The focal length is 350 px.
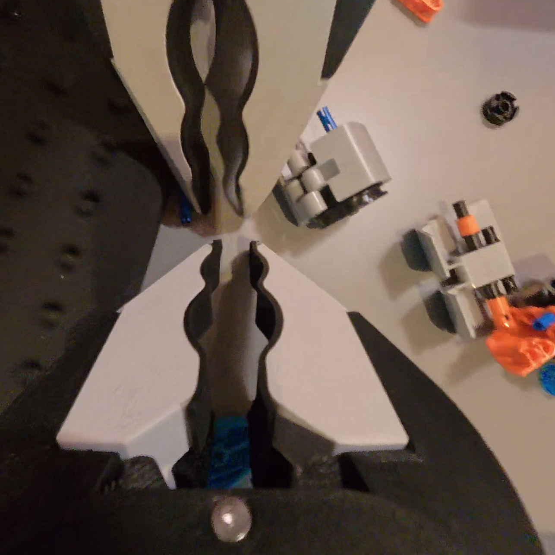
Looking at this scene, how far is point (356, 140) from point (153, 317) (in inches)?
3.69

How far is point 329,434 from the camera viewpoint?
0.217ft

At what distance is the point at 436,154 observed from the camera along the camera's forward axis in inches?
7.30

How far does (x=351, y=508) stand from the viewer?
0.052 metres

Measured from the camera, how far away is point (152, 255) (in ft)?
0.480

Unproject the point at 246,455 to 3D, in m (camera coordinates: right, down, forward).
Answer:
(-0.014, 0.072, 0.140)

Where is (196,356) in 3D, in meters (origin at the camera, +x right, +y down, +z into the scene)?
(-0.019, 0.018, 0.079)

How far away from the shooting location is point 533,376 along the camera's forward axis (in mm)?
187

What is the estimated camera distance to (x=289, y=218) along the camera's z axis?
0.536 ft

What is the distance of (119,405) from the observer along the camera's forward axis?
6.6cm

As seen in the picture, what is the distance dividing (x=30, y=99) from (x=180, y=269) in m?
0.090

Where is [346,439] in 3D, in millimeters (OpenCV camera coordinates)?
(12, 30, 66)

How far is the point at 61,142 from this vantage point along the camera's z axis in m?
0.122

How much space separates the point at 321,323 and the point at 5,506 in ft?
0.238

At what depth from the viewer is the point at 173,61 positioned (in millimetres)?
103
